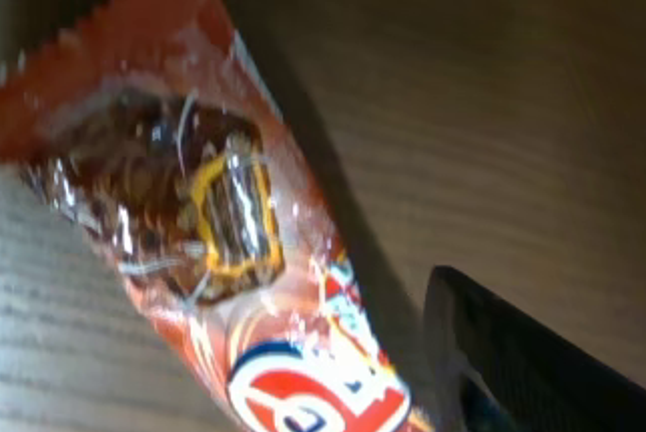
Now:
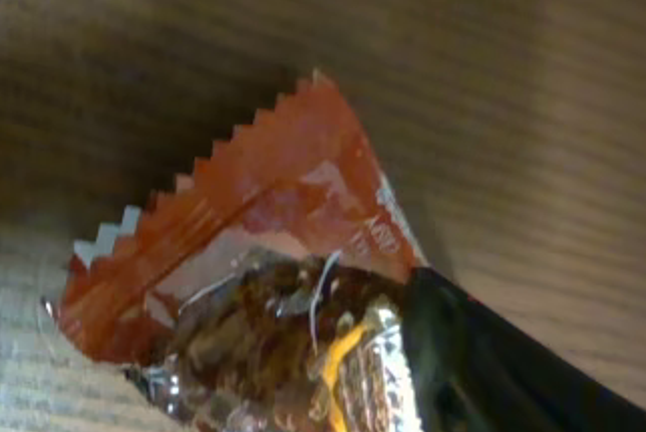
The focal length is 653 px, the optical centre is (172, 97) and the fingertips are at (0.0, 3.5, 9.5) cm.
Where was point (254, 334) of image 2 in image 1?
[124, 152]
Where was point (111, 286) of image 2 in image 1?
[4, 107]
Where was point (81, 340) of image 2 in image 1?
out of view
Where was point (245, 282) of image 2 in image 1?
[115, 110]
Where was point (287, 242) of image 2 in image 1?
[153, 81]
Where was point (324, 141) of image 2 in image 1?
[185, 7]
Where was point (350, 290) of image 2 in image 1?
[209, 124]
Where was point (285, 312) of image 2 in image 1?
[157, 139]
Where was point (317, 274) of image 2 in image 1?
[178, 108]
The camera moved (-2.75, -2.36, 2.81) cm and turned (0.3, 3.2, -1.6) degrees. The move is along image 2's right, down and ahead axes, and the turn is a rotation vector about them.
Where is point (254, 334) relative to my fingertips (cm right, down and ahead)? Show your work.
In image 1: (124, 152)
Lens distortion: small
Without the rotation = (124, 152) rotated by (-0.3, -3.2, 1.6) degrees = (86, 154)
Shift in y = 154 - 334 = -180 px
Pixels from centre = 154 - 97 = 57 px
Depth = (focal length * move down - pixels from centre * move ahead) / shift = (653 * (-2.36) - 57 * 2.81) / (-180) = (-1541.08 - 160.17) / (-180) = -1701.25 / (-180) = 9.5 cm
Right of the camera = (x - centre x) * depth / focal length = (254 - 172) * 9.5 / 653 = 1.2 cm
Down from the camera = (y - centre y) * depth / focal length = (334 - 97) * 9.5 / 653 = 3.4 cm
Offset = (right, down, depth) - fingertips = (1.2, 3.4, 9.5) - (0.0, 3.5, 9.5) = (1.2, -0.1, 0.0) cm
Would the fingertips close on that exact spot? yes
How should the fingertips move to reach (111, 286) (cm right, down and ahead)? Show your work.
In image 1: (4, 107)
Lens distortion: small
Without the rotation = (4, 107) rotated by (-0.3, -3.2, 1.6) degrees = (-36, 105)
Shift in y = 105 - 286 = -181 px
Pixels from centre = 105 - 97 = 8 px
Depth = (focal length * move down - pixels from centre * move ahead) / shift = (653 * (-2.36) - 8 * 2.81) / (-181) = (-1541.08 - 22.48) / (-181) = -1563.56 / (-181) = 8.6 cm
Right of the camera = (x - centre x) * depth / focal length = (111 - 172) * 8.6 / 653 = -0.8 cm
Down from the camera = (y - centre y) * depth / focal length = (286 - 97) * 8.6 / 653 = 2.5 cm
Offset = (right, down, depth) - fingertips = (-0.8, 2.5, 8.6) - (0.0, 3.5, 9.5) = (-0.8, -1.0, -0.9) cm
Would the fingertips close on that exact spot? maybe
